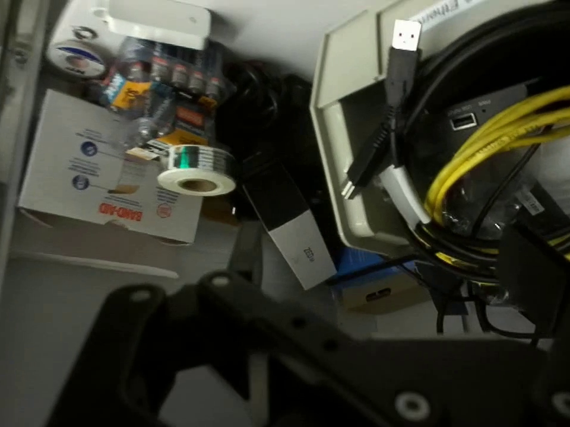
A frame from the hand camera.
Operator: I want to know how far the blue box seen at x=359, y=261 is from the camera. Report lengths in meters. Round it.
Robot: 0.52 meters from the camera.
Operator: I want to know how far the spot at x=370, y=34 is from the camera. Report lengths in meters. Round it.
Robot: 0.30 meters from the camera.
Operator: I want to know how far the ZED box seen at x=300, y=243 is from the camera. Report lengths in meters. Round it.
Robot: 0.48 meters from the camera.
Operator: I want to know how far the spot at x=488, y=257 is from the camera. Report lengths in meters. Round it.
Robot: 0.27 meters from the camera.
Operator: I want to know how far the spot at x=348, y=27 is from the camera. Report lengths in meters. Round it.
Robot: 0.31 meters from the camera.
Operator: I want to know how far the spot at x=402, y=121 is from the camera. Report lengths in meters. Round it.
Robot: 0.28 meters from the camera.
